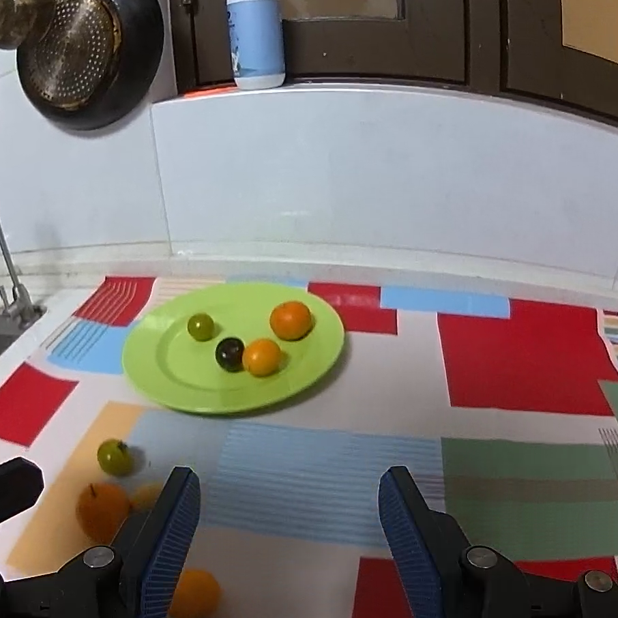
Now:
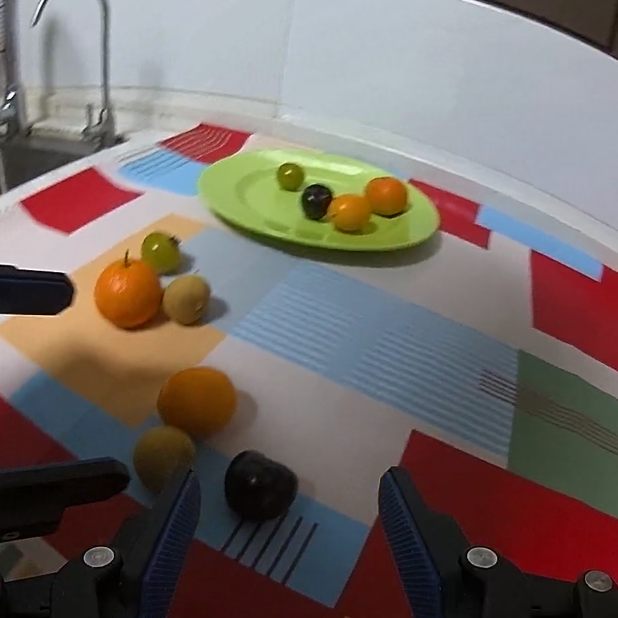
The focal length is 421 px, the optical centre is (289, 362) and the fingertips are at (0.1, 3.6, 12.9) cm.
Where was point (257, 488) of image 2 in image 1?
out of view
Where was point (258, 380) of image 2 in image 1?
[232, 560]
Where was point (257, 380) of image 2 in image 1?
[231, 561]
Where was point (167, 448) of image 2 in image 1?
out of view
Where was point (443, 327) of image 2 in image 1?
[371, 446]
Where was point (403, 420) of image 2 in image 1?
[353, 553]
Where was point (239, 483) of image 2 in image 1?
out of view
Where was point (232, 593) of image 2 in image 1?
out of view
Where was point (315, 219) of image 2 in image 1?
[233, 371]
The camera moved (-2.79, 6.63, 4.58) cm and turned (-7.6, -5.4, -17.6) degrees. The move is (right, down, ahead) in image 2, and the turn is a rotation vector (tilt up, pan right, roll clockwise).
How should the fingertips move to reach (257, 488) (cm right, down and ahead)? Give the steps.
Same point in image 1: out of view, so can't triangulate
Depth: about 14.7 cm
Right of the camera = (x - centre x) * depth / focal length = (257 - 289) * 14.7 / 421 = -1.1 cm
Down from the camera = (y - centre y) * depth / focal length = (488 - 362) * 14.7 / 421 = 4.4 cm
From the fingertips = (right, down, depth) - fingertips = (-1.1, 4.4, 14.7) - (0.1, 3.6, 12.9) = (-1.2, 0.8, 1.8) cm
Is that point where the fingertips would close? maybe
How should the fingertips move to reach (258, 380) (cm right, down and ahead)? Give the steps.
Same point in image 1: (232, 560)
Lens distortion: too large to triangulate
Depth: about 21.3 cm
Right of the camera = (x - centre x) * depth / focal length = (258 - 289) * 21.3 / 421 = -1.6 cm
Down from the camera = (y - centre y) * depth / focal length = (380 - 362) * 21.3 / 421 = 0.9 cm
From the fingertips = (right, down, depth) - fingertips = (-1.6, 0.9, 21.3) - (0.1, 3.6, 12.9) = (-1.7, -2.7, 8.4) cm
Is that point where the fingertips would close? no
